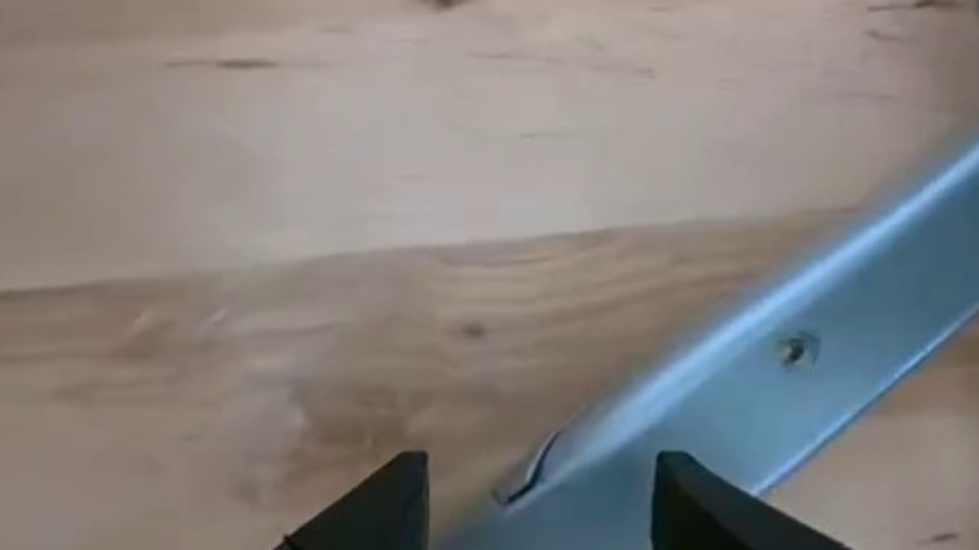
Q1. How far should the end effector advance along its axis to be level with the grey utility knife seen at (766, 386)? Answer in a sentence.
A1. Counting only the direction the gripper points, the grey utility knife seen at (766, 386) is ahead of the jaw tips by 0.027 metres.

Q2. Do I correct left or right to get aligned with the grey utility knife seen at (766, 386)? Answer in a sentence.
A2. Measured against the claw, the grey utility knife seen at (766, 386) lies right.

